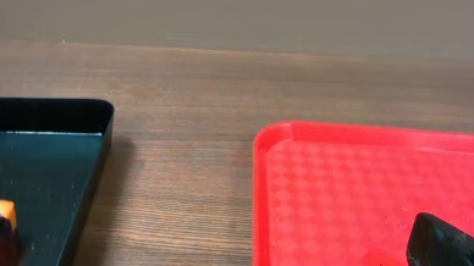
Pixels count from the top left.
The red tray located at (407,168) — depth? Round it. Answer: As far as I can tell, the red tray located at (407,168) is 38 cm from the camera.
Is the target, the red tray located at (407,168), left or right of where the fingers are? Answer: Horizontally, the red tray located at (407,168) is offset from the gripper to the right.
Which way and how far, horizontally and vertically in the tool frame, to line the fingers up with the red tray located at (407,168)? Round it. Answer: The in-plane displacement from the gripper axis to the red tray located at (407,168) amounts to 19 cm to the right and 16 cm down.
